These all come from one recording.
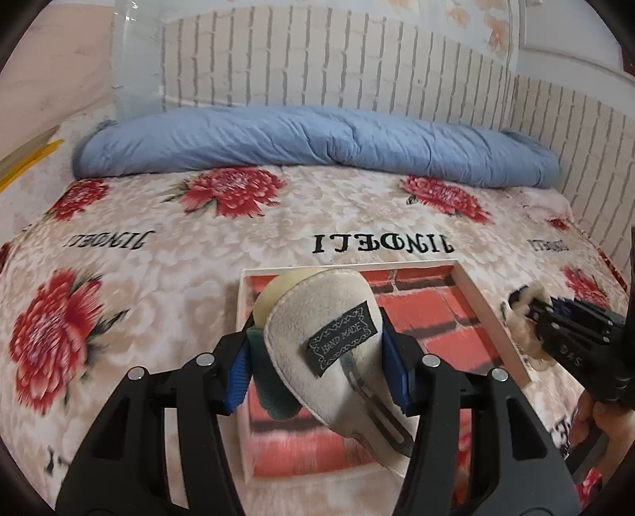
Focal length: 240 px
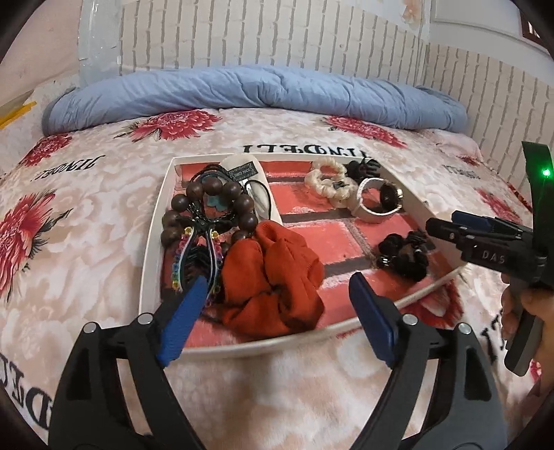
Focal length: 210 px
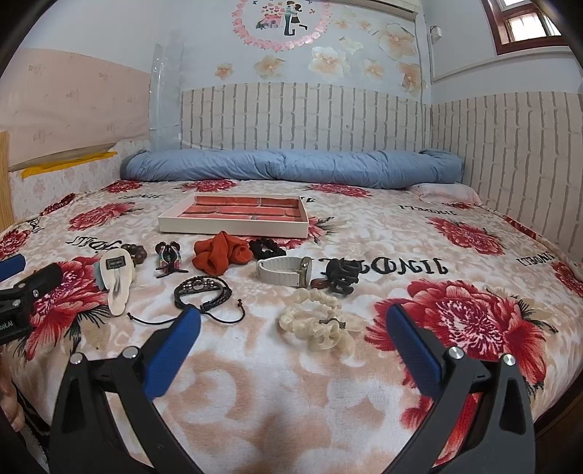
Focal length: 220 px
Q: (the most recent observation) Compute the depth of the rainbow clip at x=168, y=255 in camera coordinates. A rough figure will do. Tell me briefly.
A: Somewhere near 0.33 m.
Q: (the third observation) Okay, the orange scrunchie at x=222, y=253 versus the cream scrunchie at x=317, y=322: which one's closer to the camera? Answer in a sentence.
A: The cream scrunchie sits closer.
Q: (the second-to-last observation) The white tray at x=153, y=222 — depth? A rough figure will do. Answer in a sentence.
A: The camera is 0.16 m from the white tray at x=153, y=222.
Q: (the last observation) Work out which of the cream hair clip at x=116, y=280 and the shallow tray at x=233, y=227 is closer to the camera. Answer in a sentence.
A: The cream hair clip is closer to the camera.
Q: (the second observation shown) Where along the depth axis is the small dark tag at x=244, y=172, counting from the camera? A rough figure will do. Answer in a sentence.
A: That's 0.23 m.
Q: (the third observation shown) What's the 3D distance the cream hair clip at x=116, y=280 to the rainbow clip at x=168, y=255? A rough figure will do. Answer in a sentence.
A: The distance is about 0.11 m.
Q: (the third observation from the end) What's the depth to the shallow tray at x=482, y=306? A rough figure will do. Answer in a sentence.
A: Its depth is about 0.30 m.
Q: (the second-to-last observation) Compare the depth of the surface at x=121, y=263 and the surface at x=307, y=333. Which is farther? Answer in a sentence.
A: The surface at x=121, y=263 is further away.
